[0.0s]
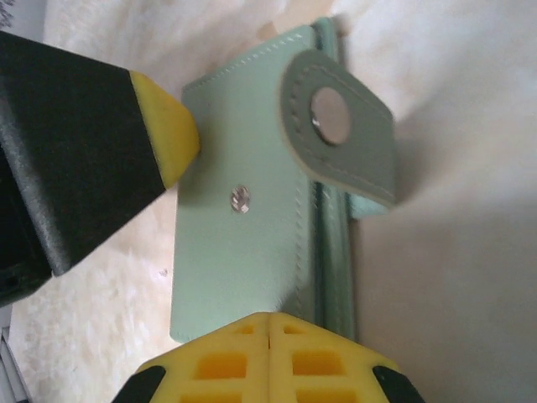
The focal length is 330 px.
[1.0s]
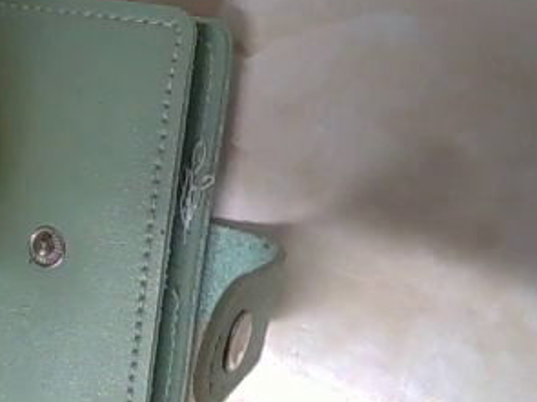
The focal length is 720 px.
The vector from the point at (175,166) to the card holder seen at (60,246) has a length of 31 mm.
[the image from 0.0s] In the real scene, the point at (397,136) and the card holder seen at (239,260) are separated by 59 mm, point to point.
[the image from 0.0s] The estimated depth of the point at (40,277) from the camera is 85 mm.
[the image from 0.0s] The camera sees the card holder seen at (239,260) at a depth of 105 mm.
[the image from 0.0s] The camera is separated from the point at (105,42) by 272 mm.
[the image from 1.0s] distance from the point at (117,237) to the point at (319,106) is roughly 48 mm
